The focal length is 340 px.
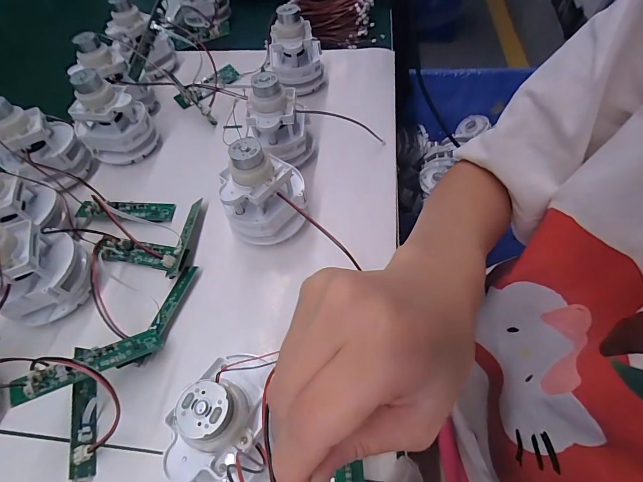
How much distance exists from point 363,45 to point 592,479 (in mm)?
503

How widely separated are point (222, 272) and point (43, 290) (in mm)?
124

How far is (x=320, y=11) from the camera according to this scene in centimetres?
48.6

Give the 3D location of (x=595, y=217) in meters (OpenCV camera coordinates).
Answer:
(0.155, -0.013, 0.193)

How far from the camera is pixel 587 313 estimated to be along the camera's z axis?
0.232 meters

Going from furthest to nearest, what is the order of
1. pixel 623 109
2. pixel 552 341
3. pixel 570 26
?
pixel 570 26, pixel 552 341, pixel 623 109

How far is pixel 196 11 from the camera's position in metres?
0.484

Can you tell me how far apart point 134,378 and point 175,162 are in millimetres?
226

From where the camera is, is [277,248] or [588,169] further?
[277,248]

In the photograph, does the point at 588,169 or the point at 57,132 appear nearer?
the point at 588,169

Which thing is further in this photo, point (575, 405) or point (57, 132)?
point (57, 132)

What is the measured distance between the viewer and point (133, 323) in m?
0.261

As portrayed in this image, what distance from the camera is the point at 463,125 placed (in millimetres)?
799

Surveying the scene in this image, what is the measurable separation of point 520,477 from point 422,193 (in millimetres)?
467

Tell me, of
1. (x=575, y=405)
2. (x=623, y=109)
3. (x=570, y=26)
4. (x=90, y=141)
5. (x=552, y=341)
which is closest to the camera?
(x=623, y=109)

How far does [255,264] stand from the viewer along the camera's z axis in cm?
28.7

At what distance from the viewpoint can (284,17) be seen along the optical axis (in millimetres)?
359

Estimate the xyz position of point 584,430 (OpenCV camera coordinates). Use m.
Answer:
(0.168, 0.121, 0.218)

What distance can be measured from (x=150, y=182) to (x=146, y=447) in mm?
246

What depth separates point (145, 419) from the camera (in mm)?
231

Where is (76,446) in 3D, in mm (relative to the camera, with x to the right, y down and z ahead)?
(-153, 128, 214)

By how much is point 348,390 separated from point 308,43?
378 mm

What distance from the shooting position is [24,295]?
0.246 m
